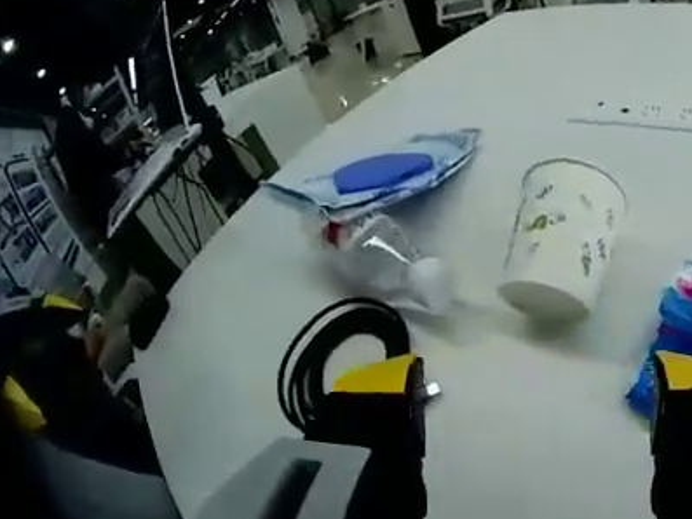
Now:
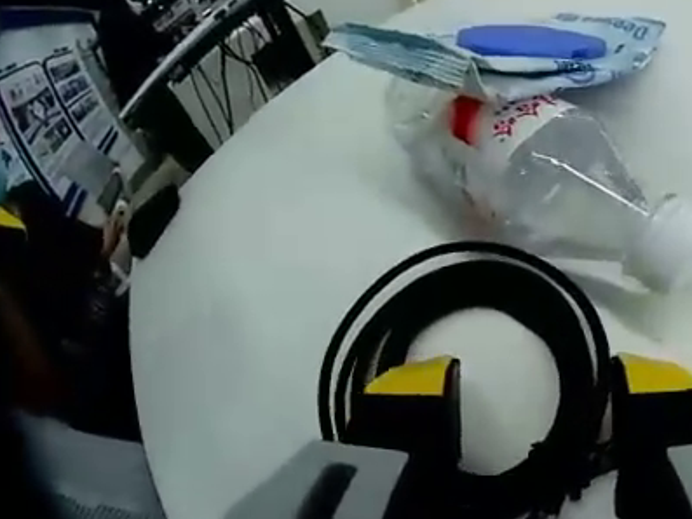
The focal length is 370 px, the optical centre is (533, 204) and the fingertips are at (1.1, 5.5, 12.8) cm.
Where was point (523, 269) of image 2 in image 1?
[374, 309]
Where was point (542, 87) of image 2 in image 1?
[366, 209]
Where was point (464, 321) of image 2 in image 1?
[349, 342]
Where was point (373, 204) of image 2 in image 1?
[297, 288]
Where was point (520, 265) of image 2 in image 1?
[372, 307]
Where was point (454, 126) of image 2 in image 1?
[330, 238]
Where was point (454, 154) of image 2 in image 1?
[338, 251]
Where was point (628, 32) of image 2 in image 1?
[454, 143]
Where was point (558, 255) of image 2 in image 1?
[391, 297]
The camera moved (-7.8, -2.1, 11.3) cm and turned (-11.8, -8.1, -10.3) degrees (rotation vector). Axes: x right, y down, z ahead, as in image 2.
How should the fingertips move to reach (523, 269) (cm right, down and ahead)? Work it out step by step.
Match in image 1: (374, 309)
Lens distortion: too large to triangulate
Estimated depth ≈ 13.8 cm
Right of the camera = (x - centre x) · depth / focal length = (523 - 533) · 13.8 / 370 = -0.4 cm
Down from the camera = (y - centre y) · depth / focal length = (269 - 204) · 13.8 / 370 = 2.4 cm
Offset = (right, down, depth) - fingertips = (-0.4, 2.4, 13.8) - (1.1, 5.5, 12.8) = (-1.5, -3.1, 1.0) cm
Would closing now pinch that exact spot? no
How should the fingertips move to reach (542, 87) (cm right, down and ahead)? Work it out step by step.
Match in image 1: (366, 209)
Lens distortion: too large to triangulate
Estimated depth ≈ 13.7 cm
Right of the camera ≈ 0.3 cm
Down from the camera ≈ -4.5 cm
Offset = (right, down, depth) - fingertips = (0.3, -4.5, 13.7) - (1.1, 5.5, 12.8) = (-0.8, -10.0, 0.9) cm
Would closing now pinch that exact spot? no
